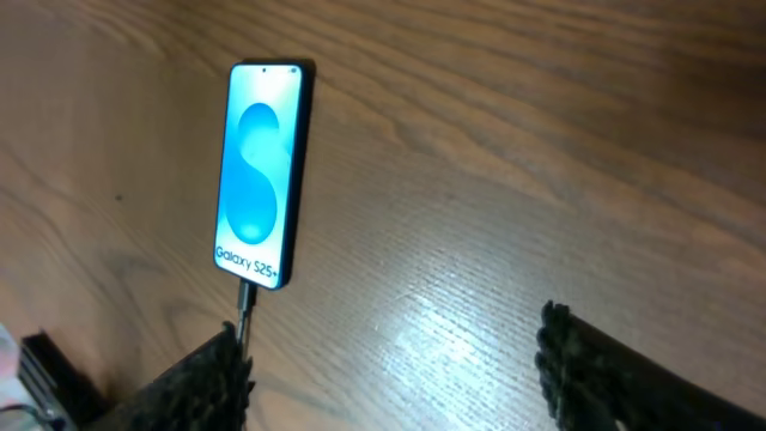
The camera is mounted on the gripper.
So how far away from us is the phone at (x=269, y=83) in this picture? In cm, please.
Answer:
26.3 centimetres
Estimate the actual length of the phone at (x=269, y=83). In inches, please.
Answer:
6.1 inches
